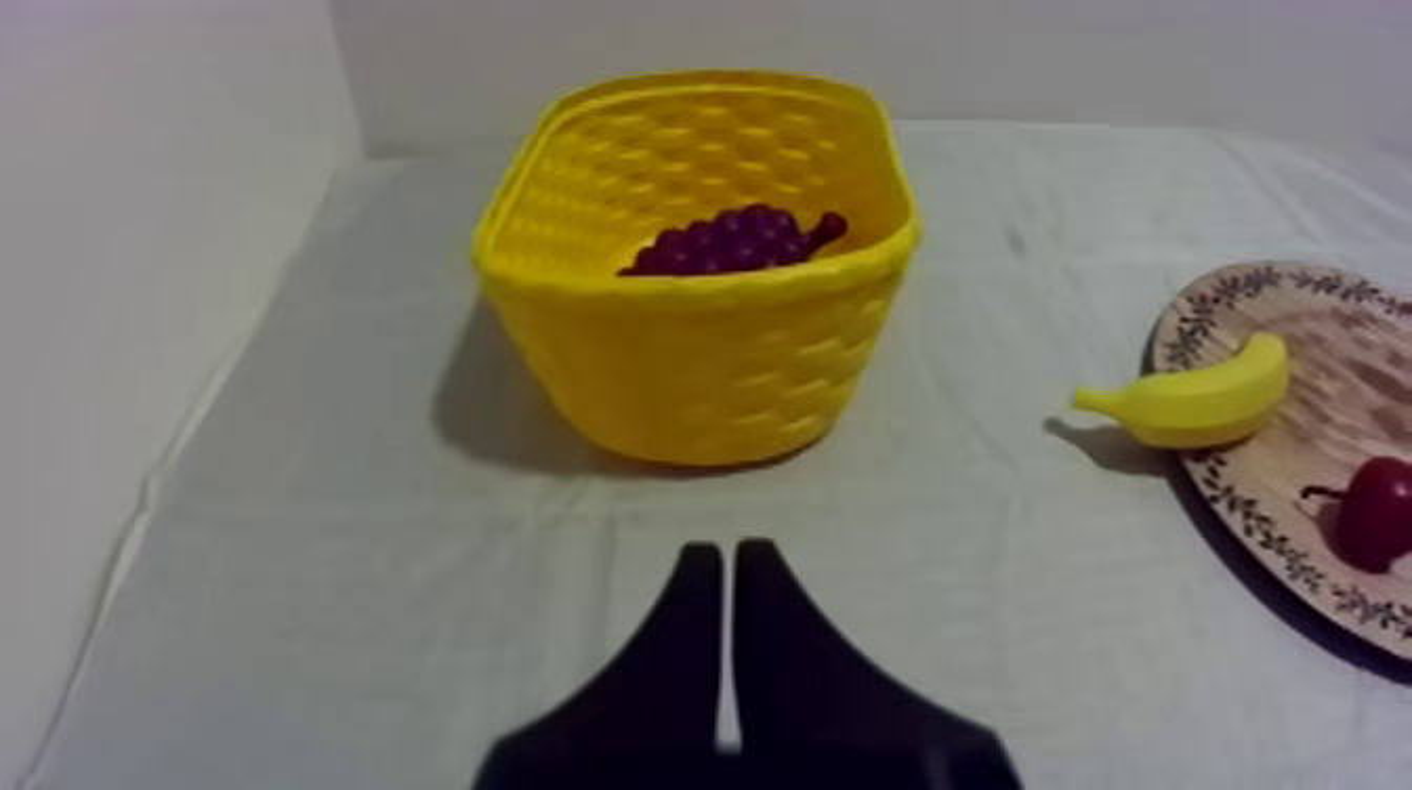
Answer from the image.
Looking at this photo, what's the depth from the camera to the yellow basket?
About 33 centimetres
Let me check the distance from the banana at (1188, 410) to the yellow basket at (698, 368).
About 23 centimetres
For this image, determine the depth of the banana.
About 33 centimetres
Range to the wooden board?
About 36 centimetres
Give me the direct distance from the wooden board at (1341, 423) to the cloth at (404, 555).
About 51 centimetres
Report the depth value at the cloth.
About 36 centimetres
